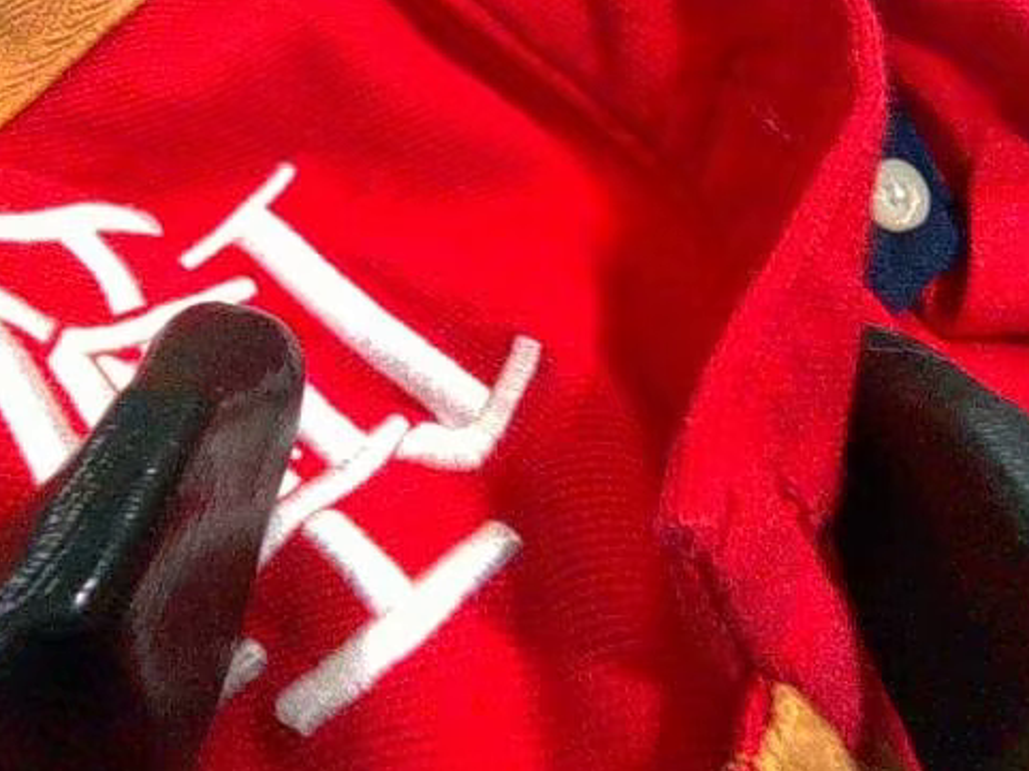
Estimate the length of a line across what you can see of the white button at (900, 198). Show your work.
Actual size ≈ 1.2 cm
Endpoints: (900, 159), (900, 231)
Apparent size = 231 − 159 = 72 px
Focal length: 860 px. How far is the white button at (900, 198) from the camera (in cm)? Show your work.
Depth = focal length × actual size / apparent size = 860 × 1.2 / 72 = 14.3 cm
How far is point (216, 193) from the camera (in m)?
0.123
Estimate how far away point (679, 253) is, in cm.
11.1
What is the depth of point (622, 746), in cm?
8.2
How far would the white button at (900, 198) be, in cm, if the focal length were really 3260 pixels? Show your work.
Depth = focal length × actual size / apparent size = 3260 × 1.2 / 72 = 54.3 cm
